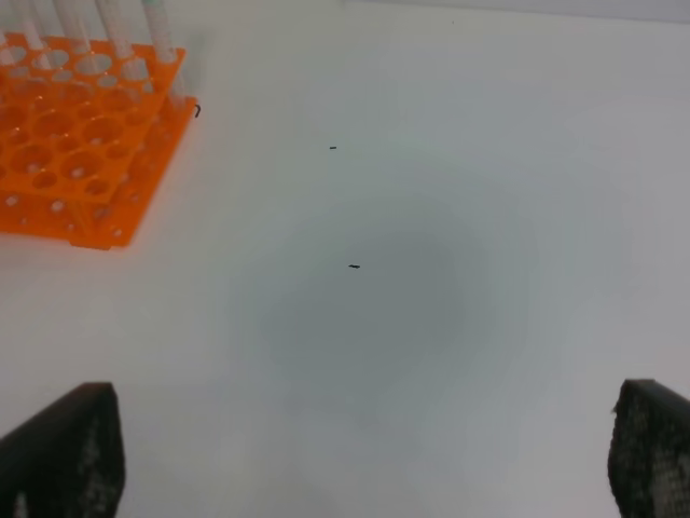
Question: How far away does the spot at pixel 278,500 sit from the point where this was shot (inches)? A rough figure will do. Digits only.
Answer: 15

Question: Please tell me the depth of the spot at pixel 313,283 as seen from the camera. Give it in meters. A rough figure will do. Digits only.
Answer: 0.47

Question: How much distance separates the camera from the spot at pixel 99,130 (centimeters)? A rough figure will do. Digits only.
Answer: 49

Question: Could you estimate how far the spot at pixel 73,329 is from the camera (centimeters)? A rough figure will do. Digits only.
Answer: 45

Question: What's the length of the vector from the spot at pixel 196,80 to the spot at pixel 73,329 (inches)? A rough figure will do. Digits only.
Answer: 11

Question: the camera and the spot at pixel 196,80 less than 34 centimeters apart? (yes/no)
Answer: no

